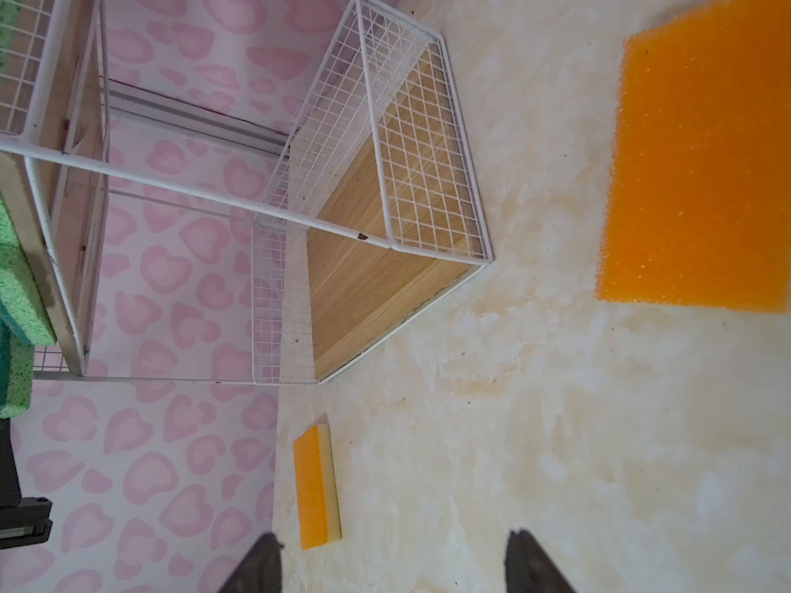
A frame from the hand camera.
- Work out where to send the fingers, relative to themselves, to reach the orange sponge at (727, 76).
- right: 13.0 centimeters, then up: 9.0 centimeters, then forward: 12.0 centimeters
- The green sponge at (2, 356) sideways from the fingers: how far?
- left: 28.4 centimeters
- What forward advance puts the fingertips level with the green sponge at (2, 356)?
- 21.0 centimeters
